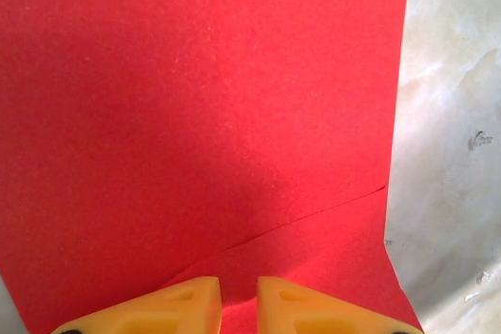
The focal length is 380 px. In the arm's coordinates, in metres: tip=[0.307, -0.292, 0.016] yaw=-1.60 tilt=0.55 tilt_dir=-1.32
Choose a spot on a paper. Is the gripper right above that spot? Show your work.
Paper: pixel (173, 96)
Going straight down, the gripper lands at: (234, 291)
Gap right in the image ≈ -0.013 m
Gap up in the image ≈ 0.050 m
Image right, in the arm's axes = (cos(yaw), sin(yaw)) = (cos(-1.60), sin(-1.60)) = (-0.029, -1.000)
Image up, in the arm's axes = (-sin(yaw), cos(yaw)) = (1.000, -0.029)
Move = gap right * image right + gap up * image up = -0.013 * (-0.029, -1.000) + 0.050 * (1.000, -0.029) = (0.050, 0.012) m
New position = tip + move = (0.307, -0.292) + (0.050, 0.012) = (0.357, -0.280) m
Distance to move = sqrt(0.050^2 + 0.012^2) = 0.051 m
Lined up (within 0.02 m)? 0.051 >= 0.02, so no
